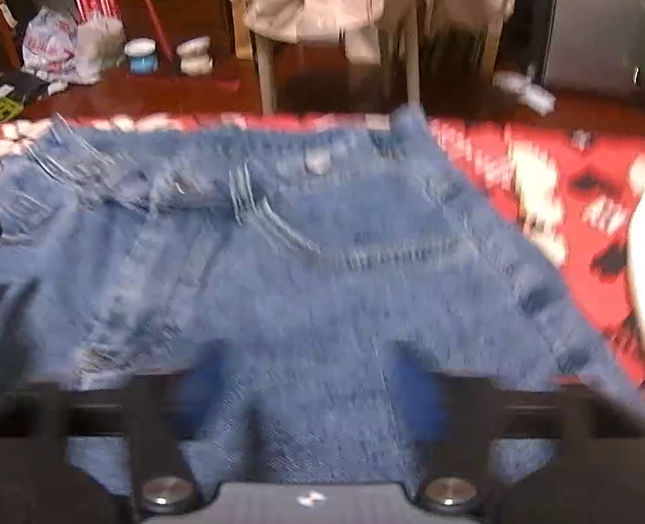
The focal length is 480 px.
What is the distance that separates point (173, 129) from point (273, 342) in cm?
22.6

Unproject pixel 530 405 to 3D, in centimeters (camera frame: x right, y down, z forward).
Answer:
(3.8, 2.6, 8.0)

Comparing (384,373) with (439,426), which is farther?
(384,373)

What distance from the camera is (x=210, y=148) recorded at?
1.119 feet

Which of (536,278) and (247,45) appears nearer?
(536,278)

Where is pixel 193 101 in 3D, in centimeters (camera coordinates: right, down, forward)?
(-42.9, -52.9, 150.5)

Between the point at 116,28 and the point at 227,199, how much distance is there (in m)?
1.80

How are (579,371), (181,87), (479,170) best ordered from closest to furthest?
(579,371), (479,170), (181,87)

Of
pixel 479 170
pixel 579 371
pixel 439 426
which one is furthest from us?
pixel 479 170

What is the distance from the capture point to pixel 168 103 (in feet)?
4.99

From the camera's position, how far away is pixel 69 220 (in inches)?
11.35

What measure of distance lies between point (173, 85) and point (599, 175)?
160.1 centimetres

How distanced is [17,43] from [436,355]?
233.2 cm

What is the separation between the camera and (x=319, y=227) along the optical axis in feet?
0.90

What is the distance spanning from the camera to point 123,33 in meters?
1.69

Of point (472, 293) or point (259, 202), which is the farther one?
point (259, 202)

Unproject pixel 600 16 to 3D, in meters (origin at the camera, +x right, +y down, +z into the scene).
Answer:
(0.861, -0.735, 1.162)

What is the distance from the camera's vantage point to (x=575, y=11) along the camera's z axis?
1.18 metres

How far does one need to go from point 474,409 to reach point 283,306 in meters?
0.16

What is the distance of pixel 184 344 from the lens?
22.3cm

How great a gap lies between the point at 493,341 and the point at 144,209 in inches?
8.58

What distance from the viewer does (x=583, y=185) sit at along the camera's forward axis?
0.30 meters

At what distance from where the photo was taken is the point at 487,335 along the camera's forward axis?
214mm
